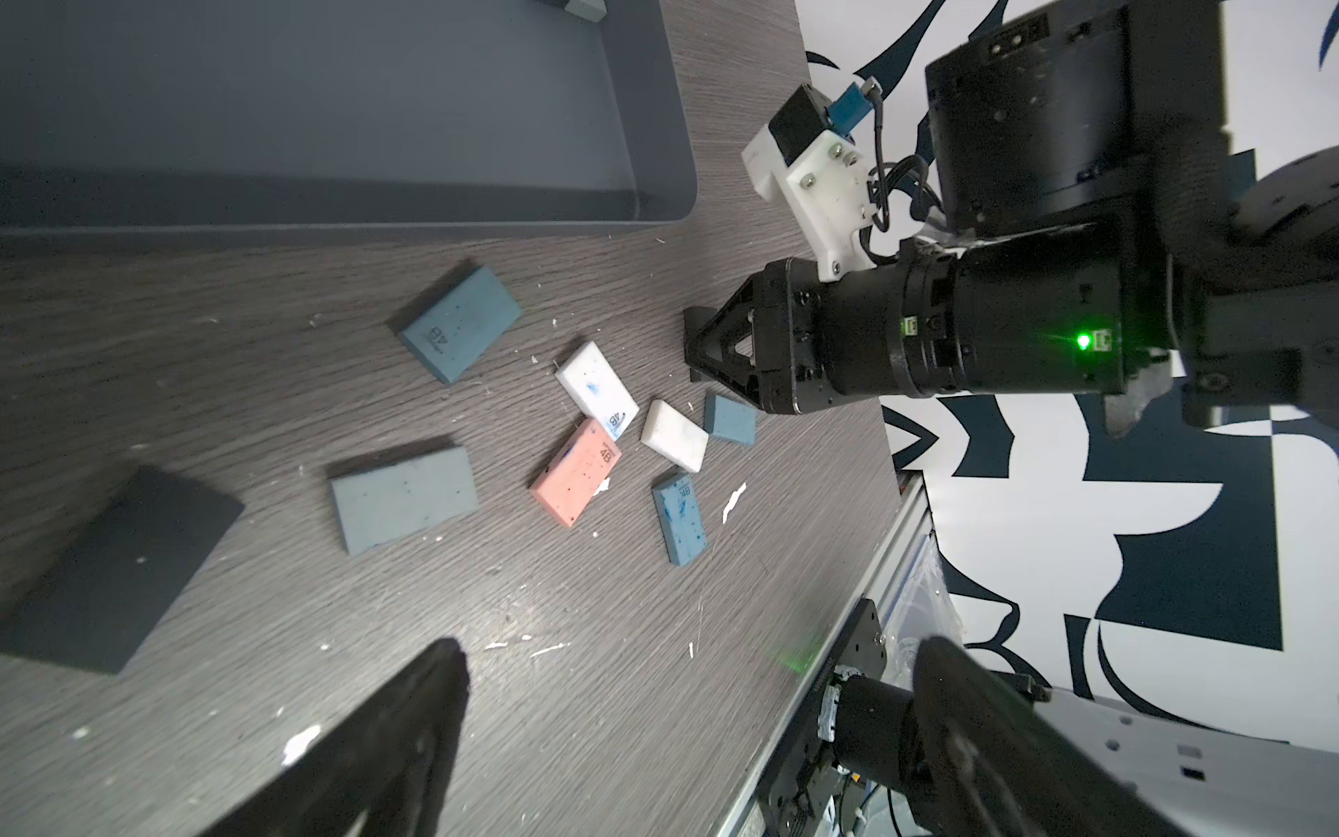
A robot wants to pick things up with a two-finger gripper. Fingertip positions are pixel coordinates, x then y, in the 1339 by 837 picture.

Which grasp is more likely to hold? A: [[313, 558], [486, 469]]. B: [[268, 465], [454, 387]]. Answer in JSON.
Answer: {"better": "A", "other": "misses"}

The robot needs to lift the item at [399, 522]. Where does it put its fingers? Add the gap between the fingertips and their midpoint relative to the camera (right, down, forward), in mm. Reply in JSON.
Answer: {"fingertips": [[389, 430], [421, 559]], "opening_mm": 48, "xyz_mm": [-104, 33, 176]}

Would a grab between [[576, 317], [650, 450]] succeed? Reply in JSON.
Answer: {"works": false, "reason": "blocked"}

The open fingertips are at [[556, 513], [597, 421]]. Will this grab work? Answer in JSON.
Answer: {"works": false, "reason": "too_narrow"}

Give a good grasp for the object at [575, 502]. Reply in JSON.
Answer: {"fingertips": [[530, 373], [609, 485]]}

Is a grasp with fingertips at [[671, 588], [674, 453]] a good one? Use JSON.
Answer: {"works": false, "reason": "blocked"}

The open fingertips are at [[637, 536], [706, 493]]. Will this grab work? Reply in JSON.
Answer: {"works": true}

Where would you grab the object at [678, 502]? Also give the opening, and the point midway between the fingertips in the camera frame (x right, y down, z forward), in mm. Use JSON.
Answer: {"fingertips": [[635, 556], [710, 490]], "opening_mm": 71, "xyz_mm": [-3, 66, 282]}

